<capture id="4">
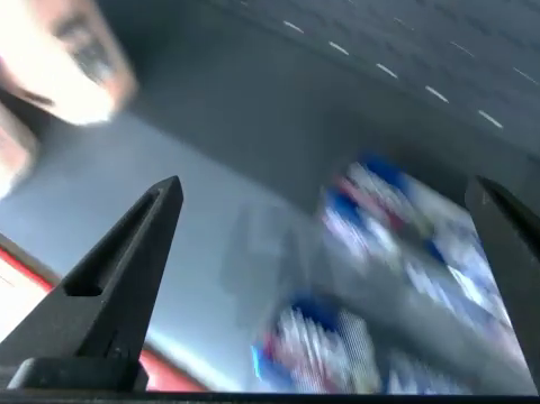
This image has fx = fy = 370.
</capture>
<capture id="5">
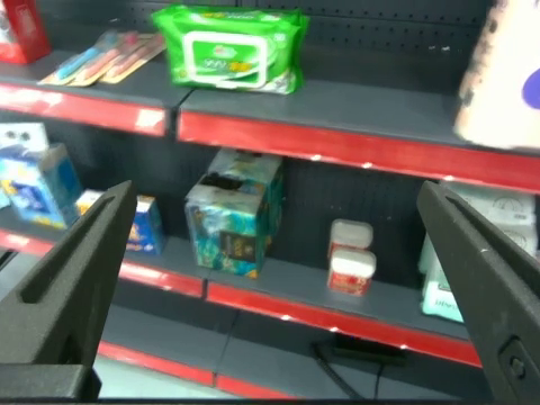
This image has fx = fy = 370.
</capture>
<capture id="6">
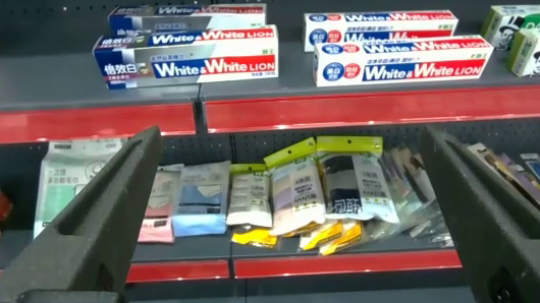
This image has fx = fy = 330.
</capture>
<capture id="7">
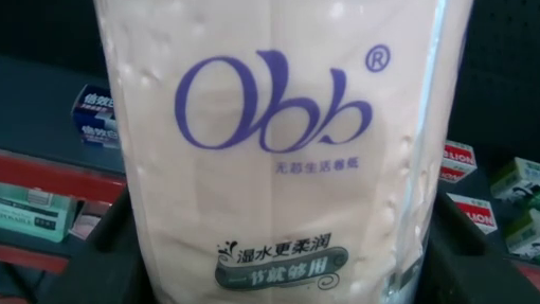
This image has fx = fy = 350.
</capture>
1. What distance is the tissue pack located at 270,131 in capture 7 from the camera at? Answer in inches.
Around 2.4 in.
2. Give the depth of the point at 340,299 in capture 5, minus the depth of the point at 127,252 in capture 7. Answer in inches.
26.1 in.
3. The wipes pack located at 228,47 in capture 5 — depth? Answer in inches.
Around 19.7 in.
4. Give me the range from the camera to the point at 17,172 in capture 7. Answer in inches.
Around 14.9 in.
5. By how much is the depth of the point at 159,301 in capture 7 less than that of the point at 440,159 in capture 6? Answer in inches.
1.3 in.
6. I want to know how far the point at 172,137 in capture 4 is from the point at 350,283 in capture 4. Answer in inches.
Around 7.4 in.
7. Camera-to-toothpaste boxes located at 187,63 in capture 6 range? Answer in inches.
Around 16.6 in.
